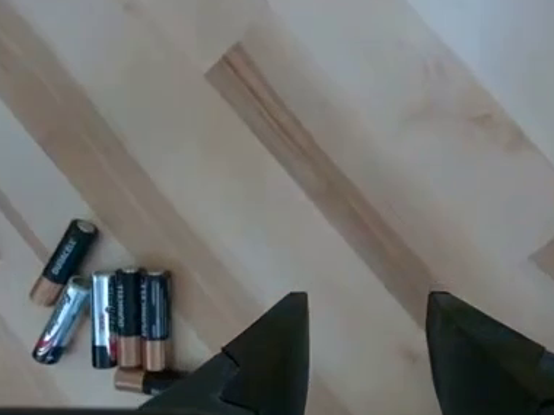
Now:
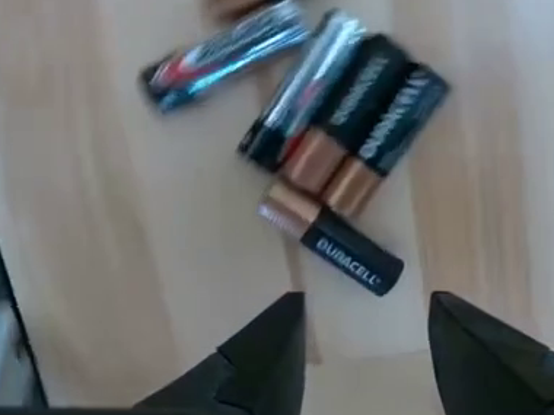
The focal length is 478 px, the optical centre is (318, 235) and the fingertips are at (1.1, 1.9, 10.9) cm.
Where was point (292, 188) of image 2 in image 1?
[125, 370]
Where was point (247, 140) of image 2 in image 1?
[93, 358]
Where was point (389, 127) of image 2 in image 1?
[145, 313]
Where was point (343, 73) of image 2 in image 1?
[113, 299]
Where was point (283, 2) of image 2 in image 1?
[69, 283]
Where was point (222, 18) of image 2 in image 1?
[49, 306]
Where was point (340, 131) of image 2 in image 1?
[127, 329]
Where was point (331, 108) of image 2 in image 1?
[117, 320]
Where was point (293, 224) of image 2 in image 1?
[137, 388]
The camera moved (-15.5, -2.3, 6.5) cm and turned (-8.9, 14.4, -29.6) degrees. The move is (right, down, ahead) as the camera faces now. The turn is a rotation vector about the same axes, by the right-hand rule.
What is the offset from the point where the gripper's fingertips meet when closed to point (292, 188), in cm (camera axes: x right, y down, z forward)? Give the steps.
Same point in image 1: (125, 370)
Lens distortion: small
Without the rotation = (125, 370) rotated by (8.9, -14.4, 29.6) degrees = (-56, 149)
Shift in x = -56 - 292 = -348 px
Pixels from centre = -56 - 318 = -374 px
Depth = (focal length × move right - pixels from centre × move ahead) / shift = (478 × (-15.5) - (-374) × 6.5) / (-348) = (-7409 - (-2431)) / (-348) = -4978 / (-348) = 14.3 cm
Right of the camera = (x - centre x) × depth / focal length = (292 - 318) × 14.3 / 478 = -0.8 cm
Down from the camera = (y - centre y) × depth / focal length = (188 - 235) × 14.3 / 478 = -1.4 cm
From the fingertips = (right, down, depth) - fingertips = (-0.8, -1.4, 14.3) - (1.1, 1.9, 10.9) = (-1.9, -3.3, 3.4) cm
Would closing now pinch that exact spot? no
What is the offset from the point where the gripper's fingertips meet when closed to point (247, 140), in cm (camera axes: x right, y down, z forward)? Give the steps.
Same point in image 1: (93, 358)
Lens distortion: small
Without the rotation = (93, 358) rotated by (8.9, -14.4, 29.6) degrees = (-89, 118)
Shift in x = -89 - 247 = -336 px
Pixels from centre = -89 - 318 = -407 px
Depth = (focal length × move right - pixels from centre × move ahead) / shift = (478 × (-15.5) - (-407) × 6.5) / (-336) = (-7409 - (-2645.5)) / (-336) = -4763.5 / (-336) = 14.2 cm
Right of the camera = (x - centre x) × depth / focal length = (247 - 318) × 14.2 / 478 = -2.1 cm
Down from the camera = (y - centre y) × depth / focal length = (140 - 235) × 14.2 / 478 = -2.8 cm
From the fingertips = (right, down, depth) - fingertips = (-2.1, -2.8, 14.2) - (1.1, 1.9, 10.9) = (-3.2, -4.7, 3.3) cm
Would closing now pinch that exact spot? no
